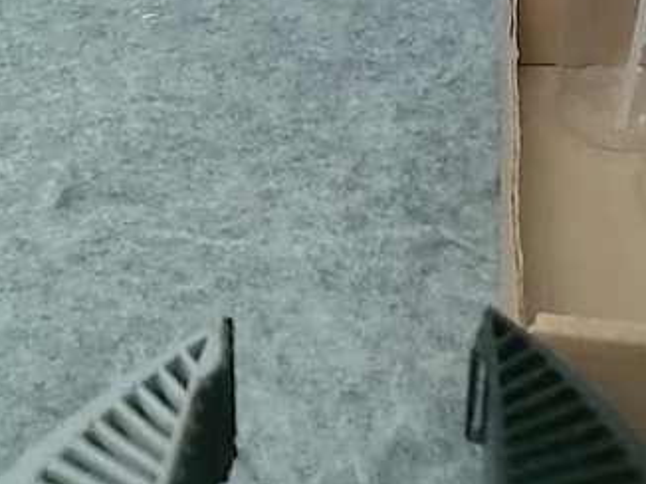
- How far away does pixel 161,153 sit from the point where this was shot in mm?
- Roughly 335 mm from the viewpoint.
- Is the camera more than 60 mm away from pixel 179,463? Return a boolean.
- true
- From the camera's point of view, which is nearer: pixel 119,155 or pixel 421,320?
- The closer one is pixel 421,320.
- Which is closest to the camera between pixel 133,203 and pixel 209,10?
- Should be pixel 133,203.
- What distance is pixel 234,133 from the camera at in mm?
- Roughly 339 mm from the viewpoint.
- how far apart pixel 133,203 and pixel 234,133
In mm, please.
- 47 mm
- If I drew a straight line from pixel 209,10 to pixel 161,153, how long would it be in mm?
- It's about 86 mm.
- Can you estimate how far pixel 119,155 is from pixel 179,463 in mm?
- About 250 mm apart.
